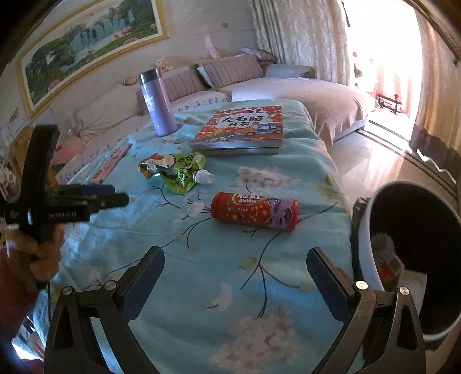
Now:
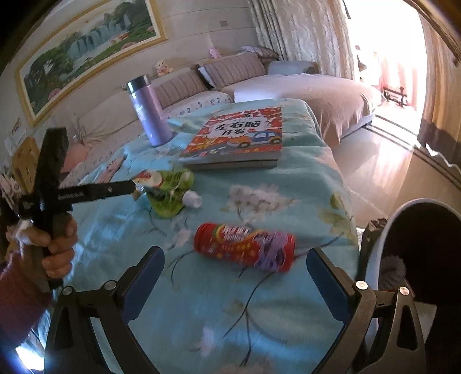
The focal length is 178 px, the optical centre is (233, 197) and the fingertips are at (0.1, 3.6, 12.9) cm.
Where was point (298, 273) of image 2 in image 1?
[303, 232]
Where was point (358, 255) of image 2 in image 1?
[350, 221]
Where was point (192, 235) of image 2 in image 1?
[206, 205]
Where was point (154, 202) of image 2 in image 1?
[167, 180]
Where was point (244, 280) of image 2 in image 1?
[256, 239]
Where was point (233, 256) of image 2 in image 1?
[247, 216]
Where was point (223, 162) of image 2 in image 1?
[231, 148]
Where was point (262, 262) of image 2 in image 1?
[273, 219]
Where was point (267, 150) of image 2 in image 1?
[271, 138]
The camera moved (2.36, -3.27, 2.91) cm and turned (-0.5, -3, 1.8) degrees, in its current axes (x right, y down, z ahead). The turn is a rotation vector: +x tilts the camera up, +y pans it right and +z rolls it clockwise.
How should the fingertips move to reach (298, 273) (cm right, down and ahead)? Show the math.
Match in image 1: (303, 232)
Lens distortion: too large to triangulate
Depth ≈ 13.2 cm
Right of the camera ≈ 5.4 cm
Down from the camera ≈ 6.3 cm
From the fingertips = (right, down, depth) − fingertips = (5.4, 6.3, 13.2) − (0.1, 3.6, 12.9) = (5.3, 2.7, 0.3) cm
Would the fingertips close on that exact spot? no
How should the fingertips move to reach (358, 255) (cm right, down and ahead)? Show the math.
Match in image 1: (350, 221)
Lens distortion: too large to triangulate
Depth ≈ 12.5 cm
Right of the camera ≈ 11.2 cm
Down from the camera ≈ 5.2 cm
From the fingertips = (right, down, depth) − fingertips = (11.2, 5.2, 12.5) − (0.1, 3.6, 12.9) = (11.1, 1.6, -0.4) cm
Would the fingertips close on that exact spot? no
